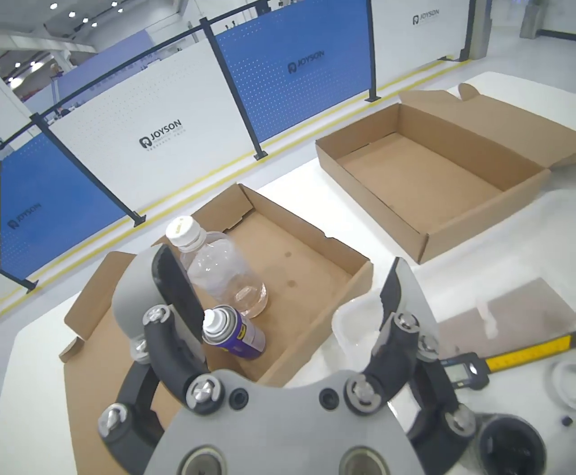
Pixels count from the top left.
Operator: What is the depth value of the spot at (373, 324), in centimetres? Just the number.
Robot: 26.0
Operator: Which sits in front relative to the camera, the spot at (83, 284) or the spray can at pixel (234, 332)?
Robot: spray can at pixel (234, 332)
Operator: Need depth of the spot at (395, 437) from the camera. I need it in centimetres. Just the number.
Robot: 5.0
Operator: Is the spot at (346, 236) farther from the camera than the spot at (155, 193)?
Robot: No
